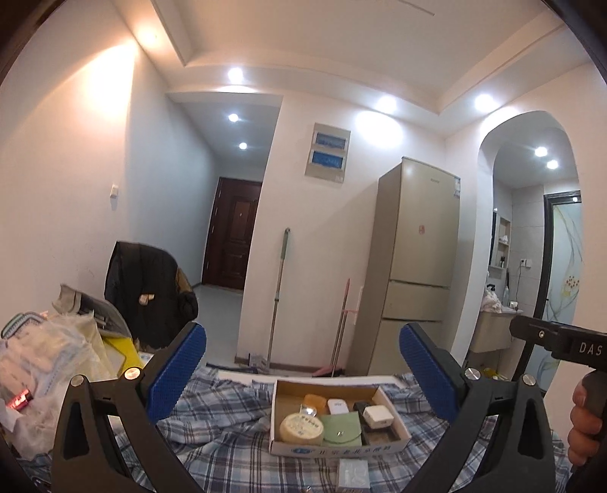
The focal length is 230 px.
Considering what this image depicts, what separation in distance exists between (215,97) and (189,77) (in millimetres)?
379

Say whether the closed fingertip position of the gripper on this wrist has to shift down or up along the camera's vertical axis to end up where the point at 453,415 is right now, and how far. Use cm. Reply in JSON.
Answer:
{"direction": "down", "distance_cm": 2.2}

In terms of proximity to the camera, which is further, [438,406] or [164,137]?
[164,137]

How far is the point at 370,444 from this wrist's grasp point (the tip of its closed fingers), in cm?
34.6

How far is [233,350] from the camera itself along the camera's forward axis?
6.586 feet

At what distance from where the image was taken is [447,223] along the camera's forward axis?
1.40 metres

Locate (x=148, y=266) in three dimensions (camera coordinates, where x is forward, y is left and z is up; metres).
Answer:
(1.234, 0.976, -0.063)

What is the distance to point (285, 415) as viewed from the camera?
368 mm

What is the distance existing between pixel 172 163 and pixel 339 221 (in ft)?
7.01

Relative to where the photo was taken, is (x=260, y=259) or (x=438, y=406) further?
(x=260, y=259)

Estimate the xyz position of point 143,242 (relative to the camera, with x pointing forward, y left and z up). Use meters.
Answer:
(2.093, 1.719, 0.146)

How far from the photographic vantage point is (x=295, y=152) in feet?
5.91

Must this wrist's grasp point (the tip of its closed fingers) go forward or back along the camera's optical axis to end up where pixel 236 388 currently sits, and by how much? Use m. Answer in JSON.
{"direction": "forward", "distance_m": 0.271}

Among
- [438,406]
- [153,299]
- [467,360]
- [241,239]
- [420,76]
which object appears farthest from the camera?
[241,239]

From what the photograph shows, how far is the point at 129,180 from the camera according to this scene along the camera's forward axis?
160.9 cm

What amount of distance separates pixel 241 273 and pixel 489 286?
400.6 cm

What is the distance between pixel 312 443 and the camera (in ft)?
0.88

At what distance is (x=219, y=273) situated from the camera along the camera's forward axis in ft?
14.22

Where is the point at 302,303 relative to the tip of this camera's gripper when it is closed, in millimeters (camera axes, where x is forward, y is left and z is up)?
(1696, 2, -342)

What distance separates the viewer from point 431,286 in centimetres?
140.5

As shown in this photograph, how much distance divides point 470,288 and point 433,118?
1584 millimetres

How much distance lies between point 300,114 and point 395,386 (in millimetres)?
2065

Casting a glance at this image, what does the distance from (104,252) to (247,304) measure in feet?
4.42

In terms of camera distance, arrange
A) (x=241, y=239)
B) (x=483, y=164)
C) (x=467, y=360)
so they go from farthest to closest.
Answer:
(x=241, y=239)
(x=467, y=360)
(x=483, y=164)

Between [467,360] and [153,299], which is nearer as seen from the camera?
[153,299]

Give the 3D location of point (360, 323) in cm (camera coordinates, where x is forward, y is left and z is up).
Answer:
(176.4, -45.2, -53.4)

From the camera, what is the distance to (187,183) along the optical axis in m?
2.95
